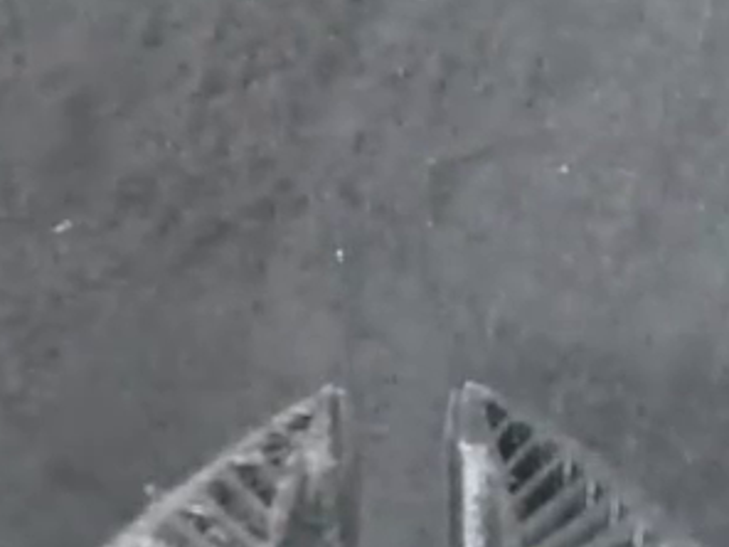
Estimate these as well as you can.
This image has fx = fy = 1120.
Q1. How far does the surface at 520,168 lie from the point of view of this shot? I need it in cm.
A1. 14 cm

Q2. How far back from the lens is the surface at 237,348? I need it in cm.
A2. 15 cm

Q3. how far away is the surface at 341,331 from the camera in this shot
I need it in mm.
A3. 145 mm

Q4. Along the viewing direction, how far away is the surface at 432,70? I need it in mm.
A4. 144 mm

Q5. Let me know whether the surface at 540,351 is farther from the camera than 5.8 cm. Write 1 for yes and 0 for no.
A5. 1

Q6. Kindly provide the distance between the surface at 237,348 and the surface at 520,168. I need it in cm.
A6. 4 cm

